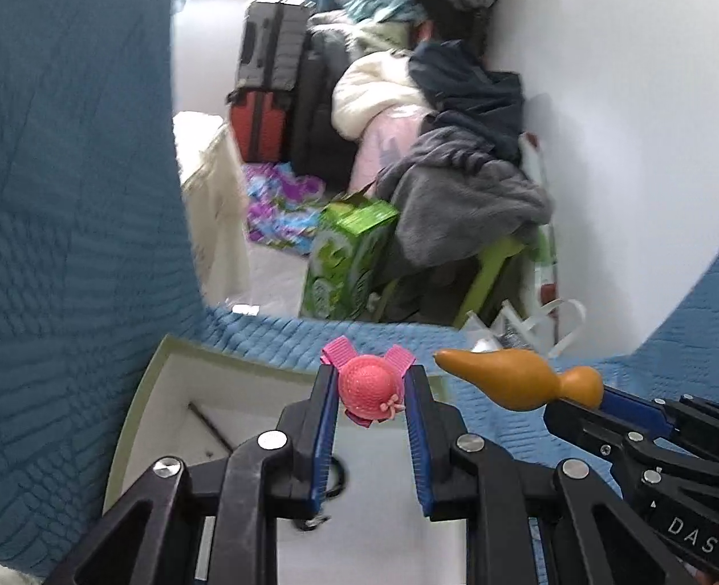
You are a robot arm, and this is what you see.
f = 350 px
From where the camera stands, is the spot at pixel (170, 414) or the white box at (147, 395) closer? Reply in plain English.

In the comparison between the spot at pixel (170, 414) and the white box at (147, 395), the closer to the camera is the white box at (147, 395).

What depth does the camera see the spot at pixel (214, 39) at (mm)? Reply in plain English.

From the lens, the spot at pixel (214, 39) is about 1463 mm away.

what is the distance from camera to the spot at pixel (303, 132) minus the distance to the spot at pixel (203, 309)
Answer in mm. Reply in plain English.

The distance from the camera to the spot at pixel (303, 132) minus the distance to the spot at pixel (203, 309) comes out to 906 mm.

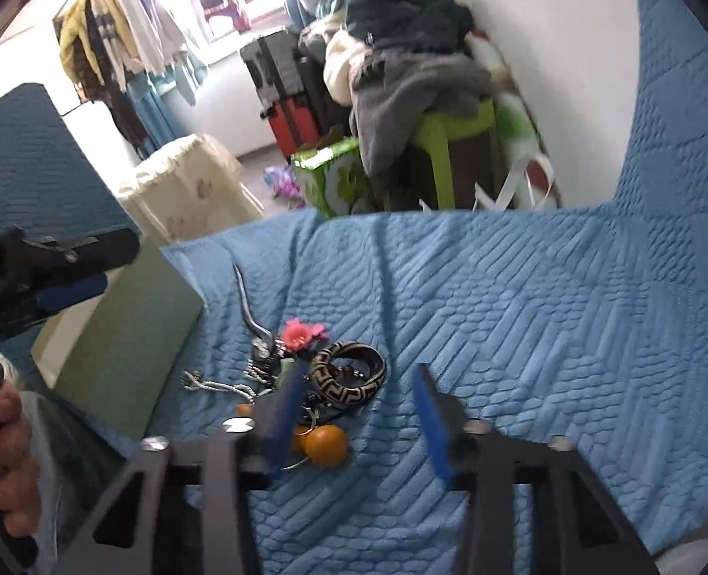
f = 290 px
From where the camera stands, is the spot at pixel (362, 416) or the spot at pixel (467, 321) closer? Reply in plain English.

In the comparison between the spot at pixel (362, 416) and the spot at pixel (467, 321), the closer to the camera is the spot at pixel (362, 416).

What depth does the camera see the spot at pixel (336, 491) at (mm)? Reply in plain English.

From the lens, the spot at pixel (336, 491) is about 146 mm away.

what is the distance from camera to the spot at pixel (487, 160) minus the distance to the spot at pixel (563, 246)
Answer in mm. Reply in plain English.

The distance from the camera to the spot at pixel (487, 160) minus the distance to the spot at pixel (563, 246) comes out to 380 mm.

